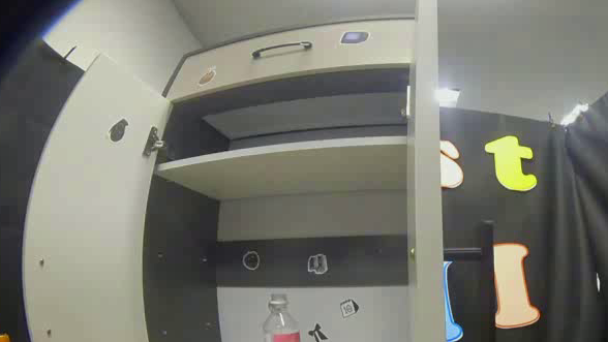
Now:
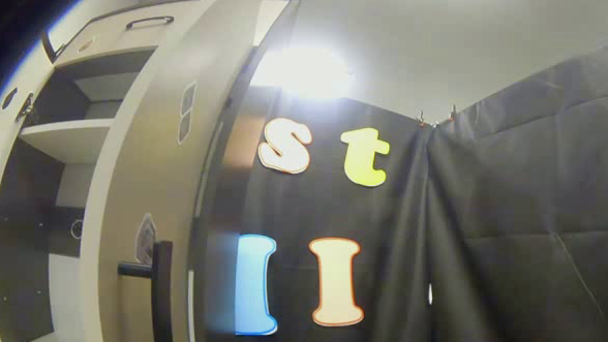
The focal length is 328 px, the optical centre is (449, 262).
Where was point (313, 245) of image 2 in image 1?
[485, 252]
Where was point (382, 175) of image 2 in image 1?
[532, 178]
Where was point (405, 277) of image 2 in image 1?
[573, 273]
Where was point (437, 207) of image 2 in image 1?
[592, 201]
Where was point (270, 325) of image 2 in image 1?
[456, 333]
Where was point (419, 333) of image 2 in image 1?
[592, 326]
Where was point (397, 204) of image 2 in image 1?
[553, 203]
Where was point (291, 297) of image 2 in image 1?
[472, 302]
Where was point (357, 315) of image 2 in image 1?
[533, 315]
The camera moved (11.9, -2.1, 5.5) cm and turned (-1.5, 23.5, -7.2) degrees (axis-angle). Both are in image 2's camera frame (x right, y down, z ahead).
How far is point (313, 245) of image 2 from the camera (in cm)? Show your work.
Same point in image 1: (485, 252)
Lens distortion: too large to triangulate
Depth ~ 95.9 cm
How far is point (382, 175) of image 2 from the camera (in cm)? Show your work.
Same point in image 1: (532, 178)
Lens distortion: too large to triangulate
Depth ~ 117.6 cm
